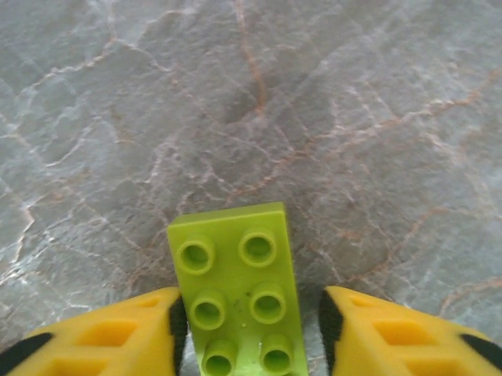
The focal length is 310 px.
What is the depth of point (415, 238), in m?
0.087
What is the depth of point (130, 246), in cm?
9.3
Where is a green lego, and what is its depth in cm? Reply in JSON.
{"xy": [230, 252], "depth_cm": 7.8}
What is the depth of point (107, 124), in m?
0.086
